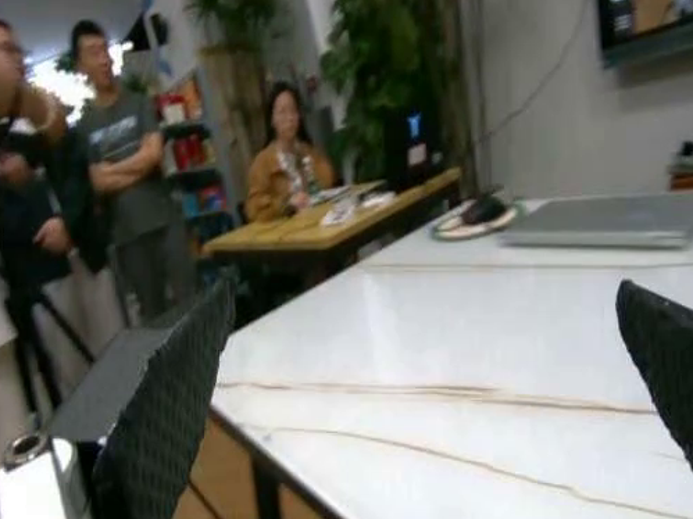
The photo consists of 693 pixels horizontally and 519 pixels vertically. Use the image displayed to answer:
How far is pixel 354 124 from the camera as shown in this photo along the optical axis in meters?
2.923

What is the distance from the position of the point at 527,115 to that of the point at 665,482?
2.640 m

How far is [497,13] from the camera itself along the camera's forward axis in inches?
104.52

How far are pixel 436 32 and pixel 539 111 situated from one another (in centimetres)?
70.4

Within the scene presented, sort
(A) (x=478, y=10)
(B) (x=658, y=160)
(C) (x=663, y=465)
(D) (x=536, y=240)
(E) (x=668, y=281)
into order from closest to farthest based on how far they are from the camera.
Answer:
1. (C) (x=663, y=465)
2. (E) (x=668, y=281)
3. (D) (x=536, y=240)
4. (B) (x=658, y=160)
5. (A) (x=478, y=10)

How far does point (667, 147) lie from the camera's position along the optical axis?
2102mm

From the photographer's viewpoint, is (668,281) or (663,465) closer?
(663,465)

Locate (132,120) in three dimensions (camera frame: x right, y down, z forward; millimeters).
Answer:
(-1102, -537, 2423)

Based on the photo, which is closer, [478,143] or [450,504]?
[450,504]

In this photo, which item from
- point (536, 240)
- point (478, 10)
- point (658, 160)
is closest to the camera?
point (536, 240)

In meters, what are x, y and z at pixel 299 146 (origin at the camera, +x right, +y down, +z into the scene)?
(-0.252, -0.453, 2.479)

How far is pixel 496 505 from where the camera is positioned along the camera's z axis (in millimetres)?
307

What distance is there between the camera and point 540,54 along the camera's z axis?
2.505 meters

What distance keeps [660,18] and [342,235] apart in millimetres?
1650

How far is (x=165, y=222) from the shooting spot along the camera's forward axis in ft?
8.427

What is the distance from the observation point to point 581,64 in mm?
2345

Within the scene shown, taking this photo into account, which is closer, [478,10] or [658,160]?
[658,160]

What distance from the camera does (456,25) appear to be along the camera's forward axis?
2663 millimetres

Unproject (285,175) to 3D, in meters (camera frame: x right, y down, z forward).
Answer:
(-0.321, -0.329, 2.431)

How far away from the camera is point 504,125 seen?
2787 millimetres

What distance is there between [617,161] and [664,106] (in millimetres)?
292

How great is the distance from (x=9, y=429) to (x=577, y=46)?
2619 millimetres

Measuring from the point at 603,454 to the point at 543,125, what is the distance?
2.565 meters
